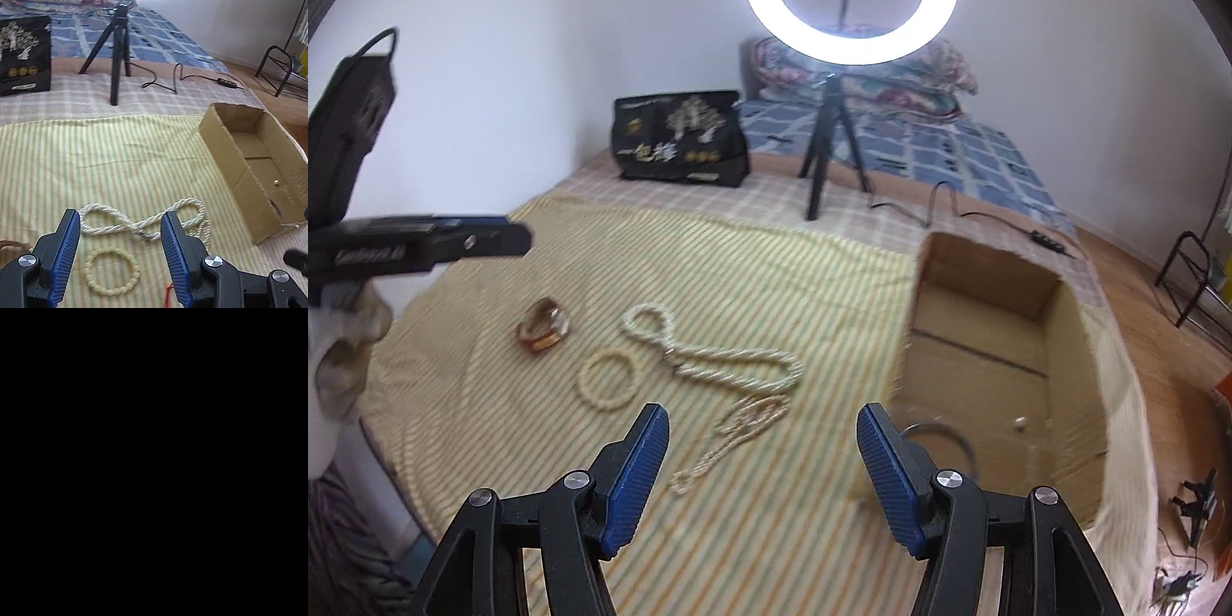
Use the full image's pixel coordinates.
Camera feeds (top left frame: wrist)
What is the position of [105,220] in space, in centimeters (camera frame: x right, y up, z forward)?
(-5.7, -8.0, 27.0)

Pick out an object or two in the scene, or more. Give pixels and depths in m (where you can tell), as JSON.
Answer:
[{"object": "box", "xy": [228, 161], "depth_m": 0.364}, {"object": "twisted pearl rope", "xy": [144, 223]}, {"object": "bead bracelet", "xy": [112, 273]}, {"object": "amber bangle", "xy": [6, 250]}]

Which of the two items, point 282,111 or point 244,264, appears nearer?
point 244,264

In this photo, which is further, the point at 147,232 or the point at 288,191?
the point at 288,191

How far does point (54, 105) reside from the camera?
1.277ft

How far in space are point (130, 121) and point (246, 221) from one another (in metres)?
0.258

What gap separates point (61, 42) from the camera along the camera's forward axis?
0.630 metres

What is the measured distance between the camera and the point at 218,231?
1.000 feet

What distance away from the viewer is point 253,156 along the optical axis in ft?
1.441

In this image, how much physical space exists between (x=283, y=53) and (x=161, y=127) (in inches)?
71.15

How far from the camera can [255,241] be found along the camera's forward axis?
0.305m

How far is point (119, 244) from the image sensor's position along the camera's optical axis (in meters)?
0.253

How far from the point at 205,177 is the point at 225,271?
298 mm

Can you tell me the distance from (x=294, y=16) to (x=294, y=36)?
38.4 cm

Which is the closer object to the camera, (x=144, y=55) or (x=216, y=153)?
(x=216, y=153)

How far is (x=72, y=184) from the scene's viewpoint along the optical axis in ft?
0.953

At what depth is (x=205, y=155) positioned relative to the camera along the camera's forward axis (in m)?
0.406

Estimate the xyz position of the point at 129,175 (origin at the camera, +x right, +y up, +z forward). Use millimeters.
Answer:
(-34, -31, 328)
